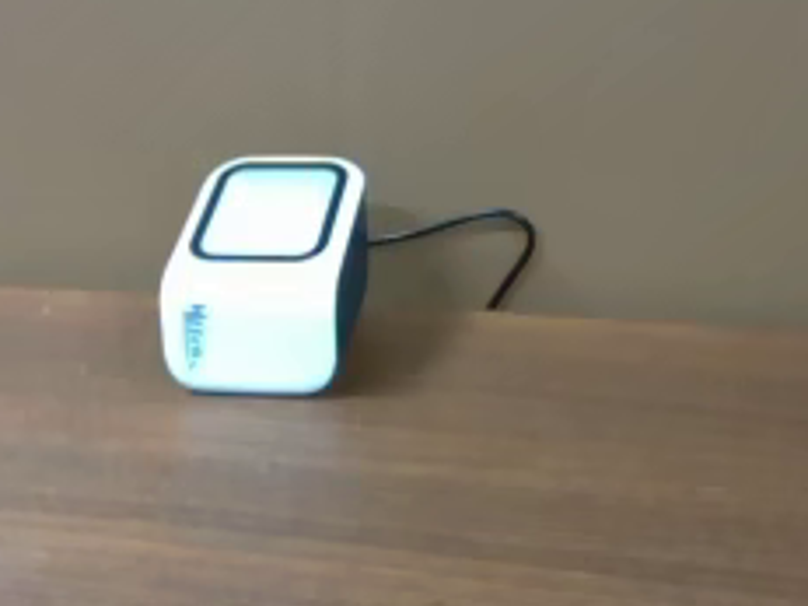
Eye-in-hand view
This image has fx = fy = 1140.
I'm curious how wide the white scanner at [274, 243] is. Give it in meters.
Around 0.100 m
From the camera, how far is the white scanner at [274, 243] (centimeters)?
Around 57.0 cm
